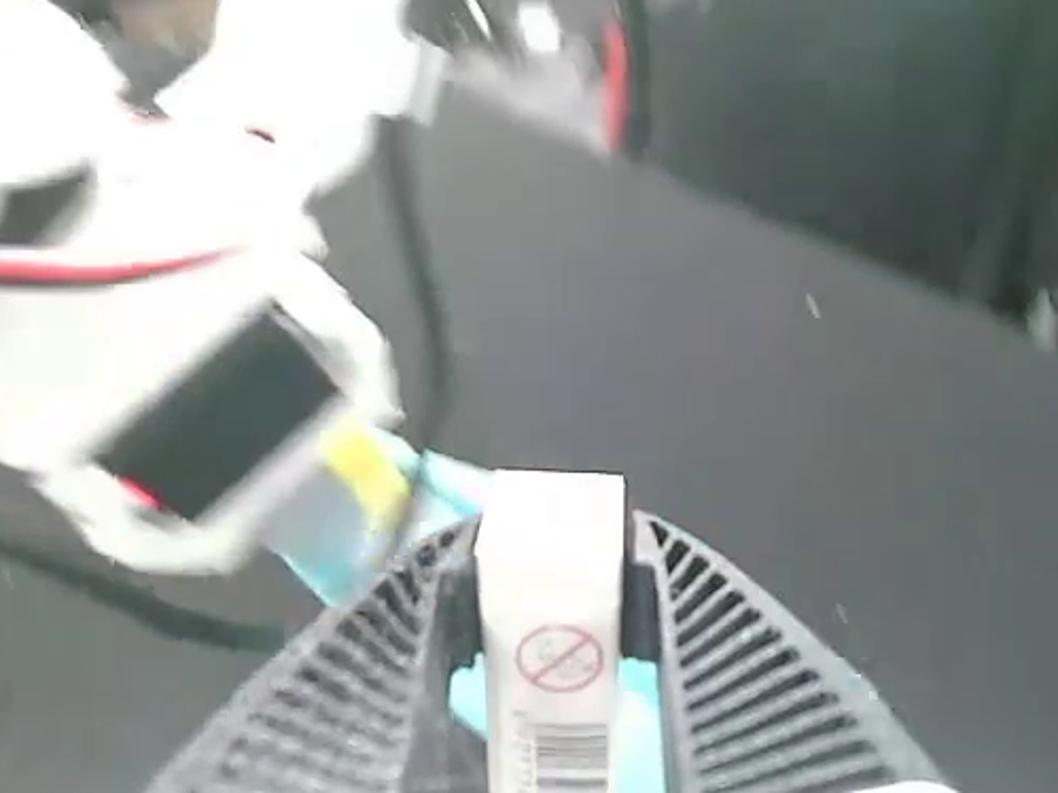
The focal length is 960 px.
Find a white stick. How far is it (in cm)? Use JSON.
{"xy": [554, 683], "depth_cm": 12.7}
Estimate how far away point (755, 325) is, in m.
0.487
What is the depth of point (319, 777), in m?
0.083
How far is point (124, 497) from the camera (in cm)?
13.3
